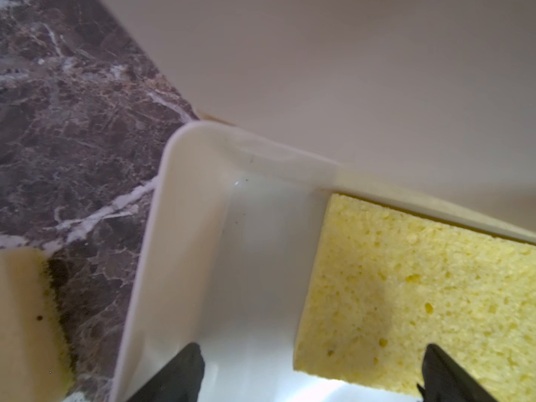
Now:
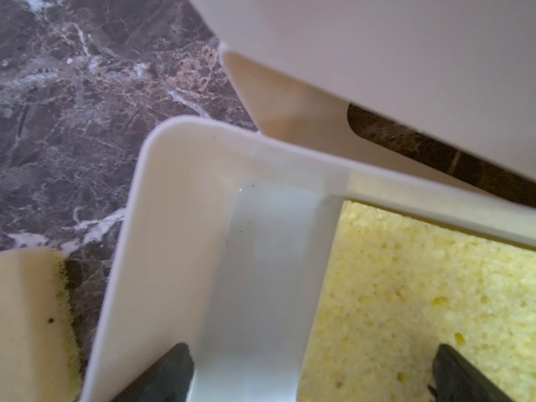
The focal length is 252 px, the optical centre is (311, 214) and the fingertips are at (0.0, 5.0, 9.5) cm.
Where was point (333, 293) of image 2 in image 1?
[324, 274]
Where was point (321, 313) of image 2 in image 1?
[314, 292]
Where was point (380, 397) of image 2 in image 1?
[365, 360]
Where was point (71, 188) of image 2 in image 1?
[51, 188]
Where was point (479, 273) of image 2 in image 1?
[444, 253]
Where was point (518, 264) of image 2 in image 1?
[474, 245]
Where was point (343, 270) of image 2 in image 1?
[333, 254]
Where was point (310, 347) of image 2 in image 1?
[305, 322]
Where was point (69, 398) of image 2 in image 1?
[62, 392]
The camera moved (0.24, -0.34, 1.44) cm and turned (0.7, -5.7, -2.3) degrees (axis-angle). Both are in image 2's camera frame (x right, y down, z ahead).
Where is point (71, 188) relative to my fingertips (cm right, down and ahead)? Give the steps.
Match in image 1: (51, 188)
Lens distortion: small
Without the rotation = (51, 188) rotated by (-0.7, 5.7, 2.3) degrees = (99, 184)
Shift in x = 99 − 71 = 28 px
Pixels from centre = 99 − 311 = -212 px
Depth = (focal length × move right − pixels from centre × move ahead) ÷ shift = (252 × 0.24 − (-212) × 1.44) ÷ 28 = (60.48 − (-305.28)) ÷ 28 = 365.76 ÷ 28 = 13.1 cm
Right of the camera = (x − centre x) × depth ÷ focal length = (71 − 311) × 13.1 ÷ 252 = -12.5 cm
Down from the camera = (y − centre y) × depth ÷ focal length = (188 − 214) × 13.1 ÷ 252 = -1.4 cm
From the fingertips = (right, down, depth) − fingertips = (-12.5, -1.4, 13.1) − (0.0, 5.0, 9.5) = (-12.5, -6.4, 3.6) cm
Between the fingers? no
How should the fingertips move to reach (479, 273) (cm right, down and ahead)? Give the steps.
Match in image 1: (444, 253)
Lens distortion: small
Without the rotation = (444, 253) rotated by (-0.7, 5.7, 2.3) degrees = (476, 265)
Shift in y = 265 − 273 = -8 px, too small to triangulate
Depth by eye ≈ 9.5 cm
Right of the camera = (x − centre x) × depth ÷ focal length = (479 − 311) × 9.5 ÷ 252 = 6.3 cm
Down from the camera = (y − centre y) × depth ÷ focal length = (273 − 214) × 9.5 ÷ 252 = 2.2 cm
From the fingertips = (right, down, depth) − fingertips = (6.3, 2.2, 9.5) − (0.0, 5.0, 9.5) = (6.3, -2.8, 0.0) cm
Between the fingers? no
